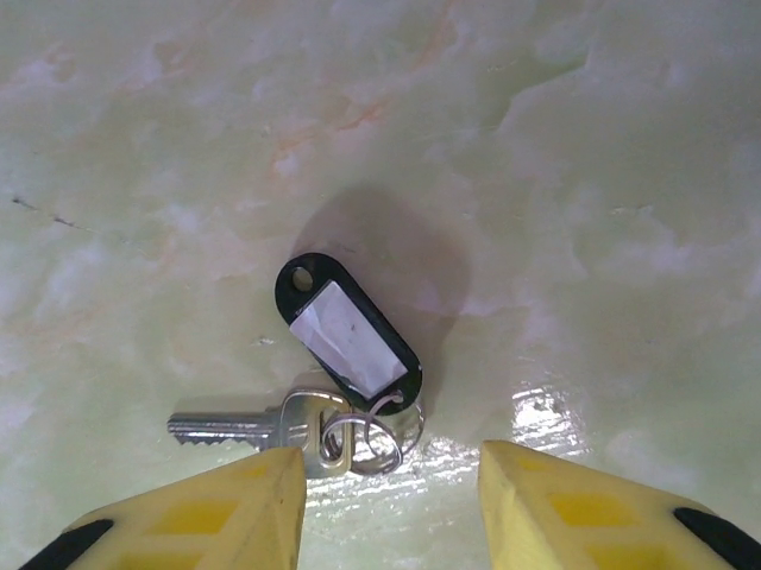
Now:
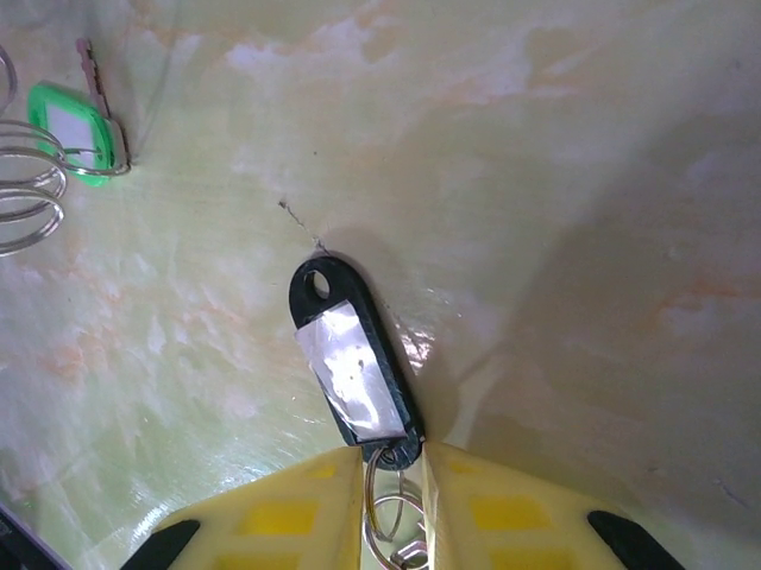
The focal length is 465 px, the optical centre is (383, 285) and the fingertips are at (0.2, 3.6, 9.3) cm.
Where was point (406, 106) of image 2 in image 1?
[95, 102]
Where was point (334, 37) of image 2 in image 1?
[31, 72]
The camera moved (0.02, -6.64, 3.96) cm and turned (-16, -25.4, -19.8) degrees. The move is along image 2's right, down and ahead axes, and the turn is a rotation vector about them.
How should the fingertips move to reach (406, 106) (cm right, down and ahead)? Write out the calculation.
Same point in image 1: (95, 102)
Lens distortion: small
Corrected for the turn = (95, 102) rotated by (16, 25.4, 19.8) degrees = (403, -92)
Shift in y = -92 - 106 = -198 px
Pixels from centre = -92 - 285 = -377 px
Depth = (focal length * move down - pixels from centre * move ahead) / shift = (465 * (-6.64) - (-377) * 3.96) / (-198) = (-3087.6 - (-1492.92)) / (-198) = -1594.68 / (-198) = 8.1 cm
Right of the camera = (x - centre x) * depth / focal length = (406 - 383) * 8.1 / 465 = 0.4 cm
Down from the camera = (y - centre y) * depth / focal length = (106 - 285) * 8.1 / 465 = -3.1 cm
From the fingertips = (right, down, depth) - fingertips = (0.4, -3.1, 8.1) - (0.2, 3.6, 9.3) = (0.2, -6.7, -1.2) cm
Between the fingers? no
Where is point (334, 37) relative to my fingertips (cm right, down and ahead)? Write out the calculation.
Same point in image 1: (31, 72)
Lens distortion: small
Corrected for the turn = (31, 72) rotated by (16, 25.4, 19.8) degrees = (355, -133)
Shift in y = -133 - 37 = -170 px
Pixels from centre = -133 - 285 = -418 px
Depth = (focal length * move down - pixels from centre * move ahead) / shift = (465 * (-6.64) - (-418) * 3.96) / (-170) = (-3087.6 - (-1655.28)) / (-170) = -1432.32 / (-170) = 8.4 cm
Right of the camera = (x - centre x) * depth / focal length = (334 - 383) * 8.4 / 465 = -0.9 cm
Down from the camera = (y - centre y) * depth / focal length = (37 - 285) * 8.4 / 465 = -4.5 cm
From the fingertips = (right, down, depth) - fingertips = (-0.9, -4.5, 8.4) - (0.2, 3.6, 9.3) = (-1.1, -8.1, -0.9) cm
Between the fingers? no
